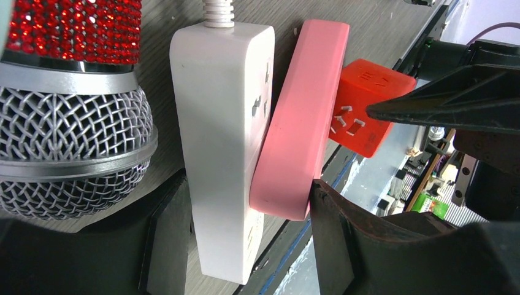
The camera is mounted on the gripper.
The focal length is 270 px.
To pick up the pink socket block, how wide is it across?
roughly 3.2 centimeters

Tell me how far into the scene the white power strip sits, measured from the camera.
Estimated at 9.8 centimeters.

From this vantage point, how far off is the pink socket block?
I'd estimate 13.7 centimeters.

